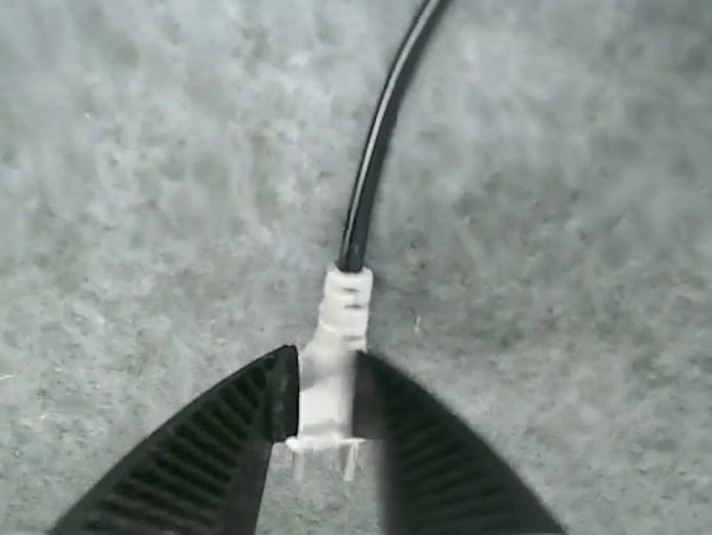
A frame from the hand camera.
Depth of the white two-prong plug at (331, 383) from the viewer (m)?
0.123
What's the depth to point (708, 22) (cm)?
9.6
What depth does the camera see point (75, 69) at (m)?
0.103
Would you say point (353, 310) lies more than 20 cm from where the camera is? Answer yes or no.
no
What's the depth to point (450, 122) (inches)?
4.1
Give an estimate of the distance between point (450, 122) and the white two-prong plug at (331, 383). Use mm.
57
